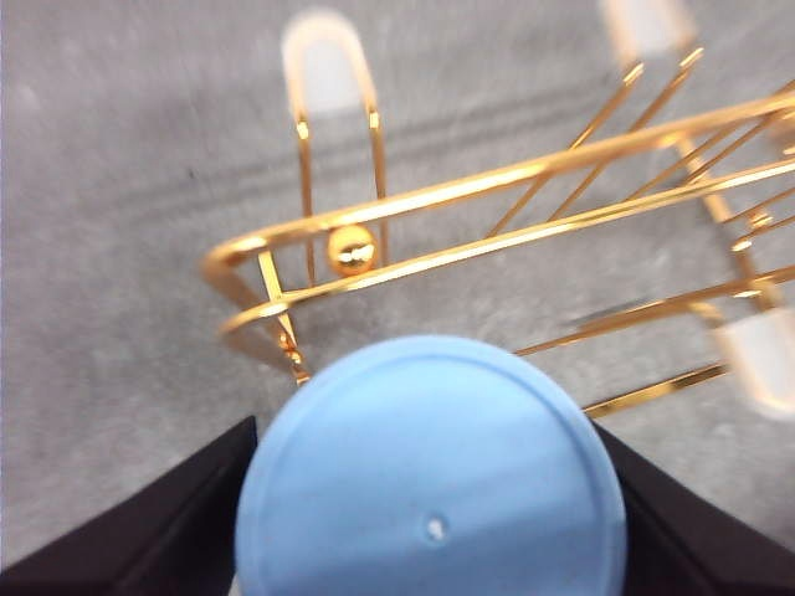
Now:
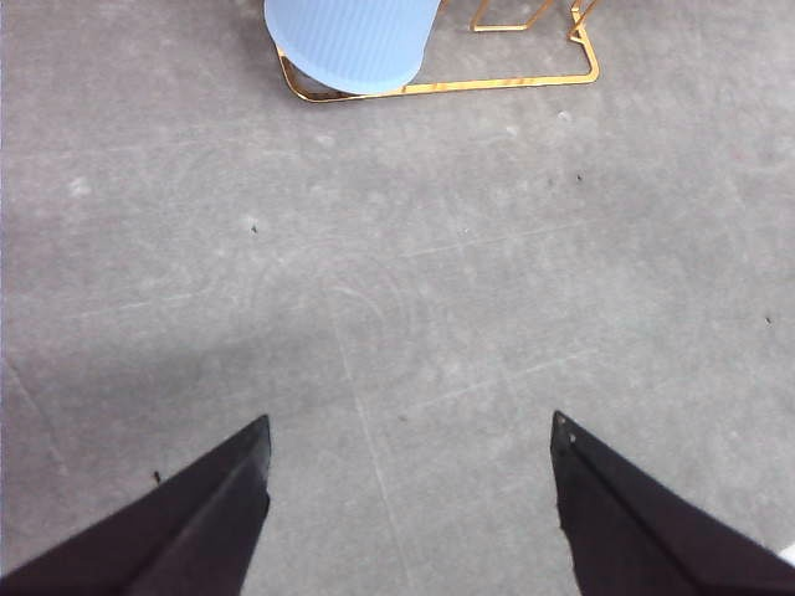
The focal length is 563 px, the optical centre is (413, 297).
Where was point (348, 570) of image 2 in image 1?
out of view
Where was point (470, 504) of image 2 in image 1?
out of view
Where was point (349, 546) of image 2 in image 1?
out of view
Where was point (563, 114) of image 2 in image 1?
[723, 425]
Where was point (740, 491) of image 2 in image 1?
out of view
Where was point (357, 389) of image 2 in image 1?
out of view
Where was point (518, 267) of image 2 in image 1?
out of view
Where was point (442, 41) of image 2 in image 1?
[538, 344]
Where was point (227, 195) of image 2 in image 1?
out of view
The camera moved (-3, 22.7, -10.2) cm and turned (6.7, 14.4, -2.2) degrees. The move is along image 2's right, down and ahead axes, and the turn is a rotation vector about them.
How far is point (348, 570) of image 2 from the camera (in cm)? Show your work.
In image 1: out of view, so can't triangulate
Depth by eye: about 25.5 cm
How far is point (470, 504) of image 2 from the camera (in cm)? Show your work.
In image 1: out of view, so can't triangulate
Depth by eye: about 28.4 cm
